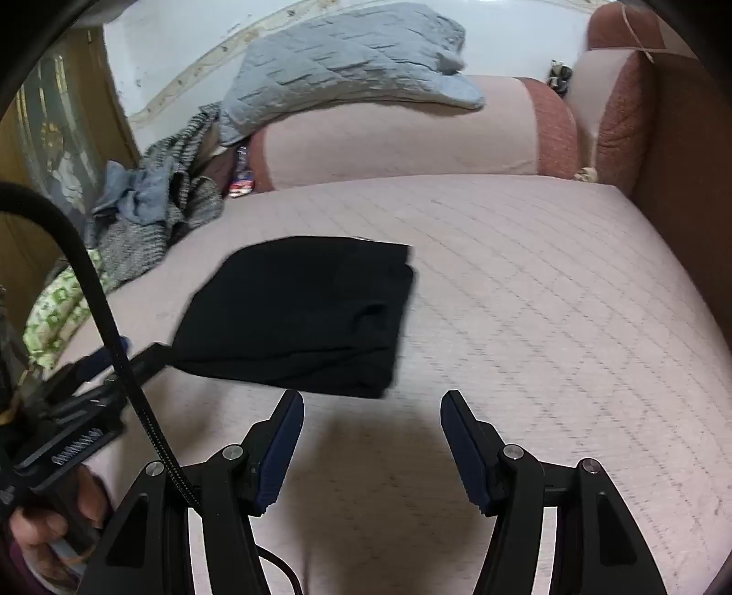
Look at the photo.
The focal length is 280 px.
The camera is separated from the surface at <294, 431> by 108 millimetres.
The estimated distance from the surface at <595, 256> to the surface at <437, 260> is 197 millimetres.
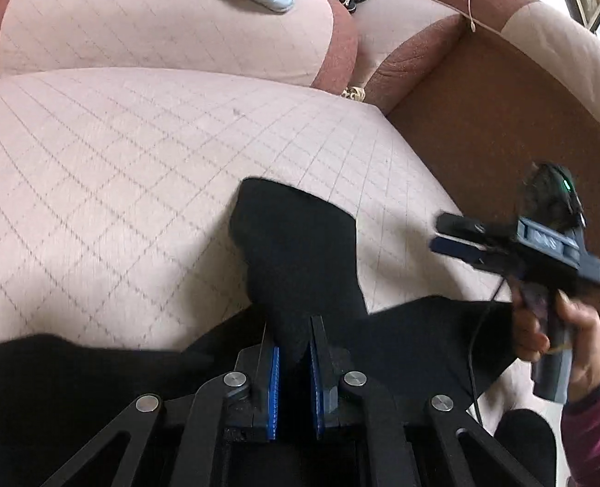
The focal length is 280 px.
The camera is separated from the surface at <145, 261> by 167 millimetres.
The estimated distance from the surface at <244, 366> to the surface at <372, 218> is 249 millimetres.
